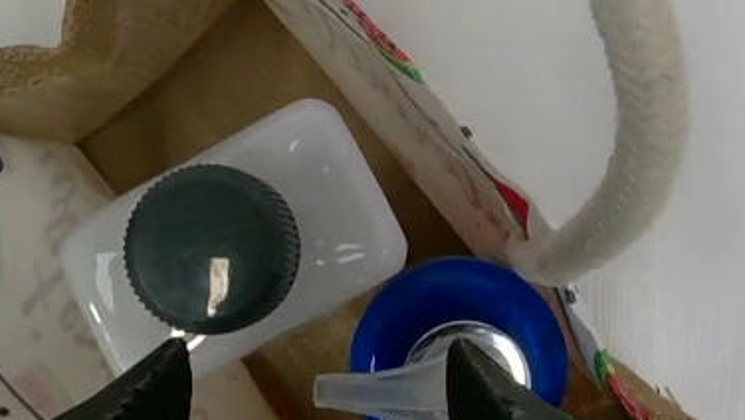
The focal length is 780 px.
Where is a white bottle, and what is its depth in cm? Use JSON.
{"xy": [270, 228], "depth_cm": 15.8}
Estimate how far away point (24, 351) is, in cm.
24.6
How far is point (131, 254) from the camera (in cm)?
16.0
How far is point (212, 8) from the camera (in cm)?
30.8
